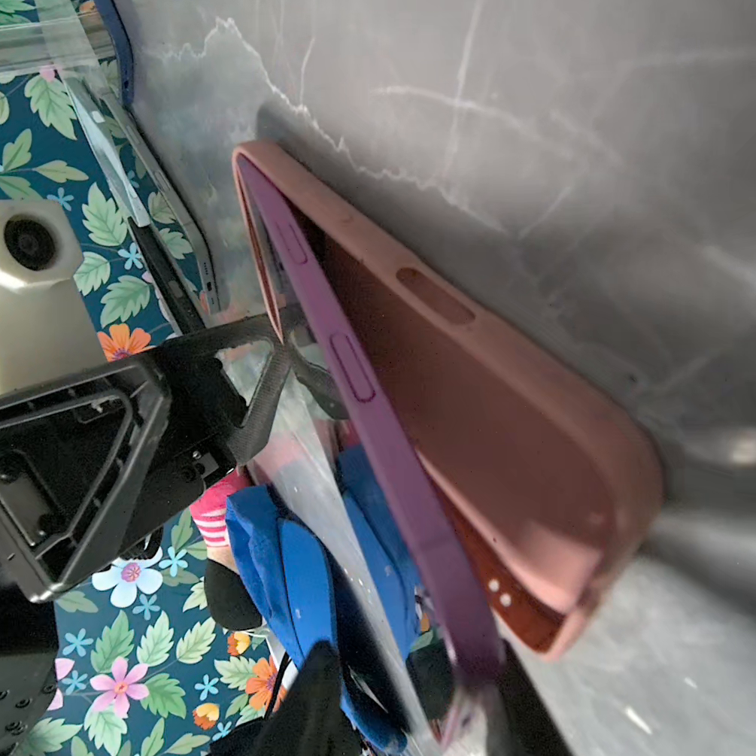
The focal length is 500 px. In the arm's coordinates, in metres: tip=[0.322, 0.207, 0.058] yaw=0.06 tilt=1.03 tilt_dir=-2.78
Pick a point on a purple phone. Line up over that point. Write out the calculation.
Purple phone: pixel (395, 444)
Going straight down, the gripper lands at: (526, 570)
Offset right in the image ≈ -0.018 m
Offset up in the image ≈ 0.033 m
Image right, in the arm's axes = (cos(yaw), sin(yaw)) = (cos(0.06), sin(0.06)) = (0.998, 0.060)
Image up, in the arm's axes = (-sin(yaw), cos(yaw)) = (-0.060, 0.998)
Move = offset right × image right + offset up × image up = -0.018 × (0.998, 0.060) + 0.033 × (-0.060, 0.998) = (-0.020, 0.032) m
Target = tip + move = (0.322, 0.207) + (-0.020, 0.032) = (0.302, 0.239) m
Distance to move = √((-0.020)² + 0.032²) = 0.038 m
Lined up to begin with (within 0.02 m)? 0.038 ≥ 0.02, so no
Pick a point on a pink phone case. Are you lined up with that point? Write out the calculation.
Pink phone case: pixel (495, 407)
Going straight down, the gripper lands at: (526, 570)
Offset right in the image ≈ -0.015 m
Offset up in the image ≈ 0.034 m
Image right, in the arm's axes = (cos(yaw), sin(yaw)) = (cos(0.06), sin(0.06)) = (0.998, 0.060)
Image up, in the arm's axes = (-sin(yaw), cos(yaw)) = (-0.060, 0.998)
Move = offset right × image right + offset up × image up = -0.015 × (0.998, 0.060) + 0.034 × (-0.060, 0.998) = (-0.017, 0.033) m
Target = tip + move = (0.322, 0.207) + (-0.017, 0.033) = (0.305, 0.240) m
Distance to move = √((-0.017)² + 0.033²) = 0.037 m
Lined up (within 0.02 m)? 0.037 ≥ 0.02, so no
